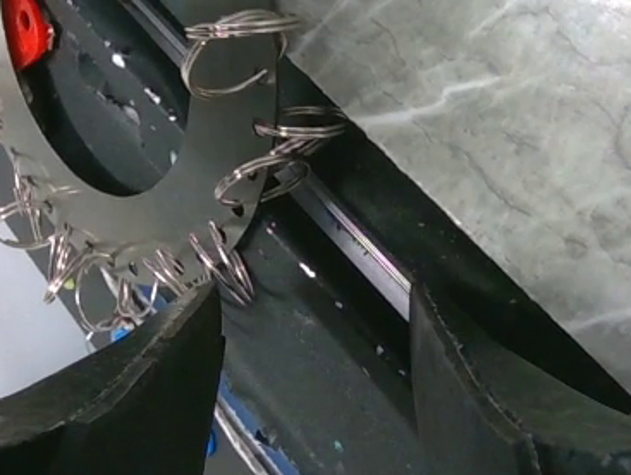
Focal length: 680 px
Query: Is point (561, 59) more in the foreground than point (300, 164)?
A. Yes
B. No
Result: A
Query: I want the one farther from the camera, point (62, 243) or point (300, 264).
A. point (62, 243)
B. point (300, 264)
Result: A
Query: I need the actual distance from point (300, 164) to point (186, 154), not the on-screen one. (Unit: cm) Round it.
Result: 3 cm
Query: For this image, is point (490, 178) less than 5 cm away from the camera?
A. No
B. Yes
Result: A
Query: Distance of point (370, 419) from camera < 8 cm?
A. No
B. Yes
Result: A
Query: What's the z-distance of point (186, 154) from the camera?
A. 17 cm
B. 4 cm
C. 8 cm
D. 37 cm
Result: A
Query: Roughly how far is point (300, 264) from point (370, 419) in the actual scene?
A. 4 cm
B. 2 cm
Result: A
